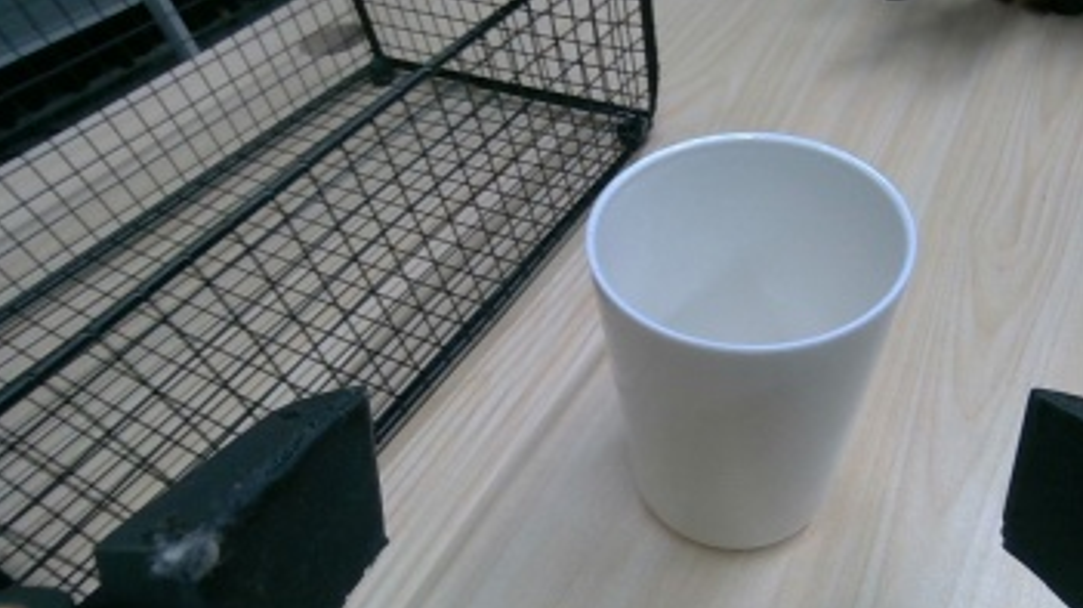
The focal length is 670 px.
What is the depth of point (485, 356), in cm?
26.5
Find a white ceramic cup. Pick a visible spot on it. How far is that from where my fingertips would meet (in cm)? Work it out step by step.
Where the fingertips would meet: at (689, 412), depth ≈ 11.4 cm
White ceramic cup: at (754, 229), depth ≈ 18.8 cm
Forward = object depth - fingertip depth = 18.8 - 11.4 = 7.4 cm
Right of the fingertips ≈ 2.4 cm
Down from the fingertips ≈ -4.6 cm
Distance = sqrt(forward^2 + right^2 + down^2) = sqrt(7.4^2 + 2.4^2 + (-4.6)^2) = 9.0 cm
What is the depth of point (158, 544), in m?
0.053
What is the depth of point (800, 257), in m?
0.187
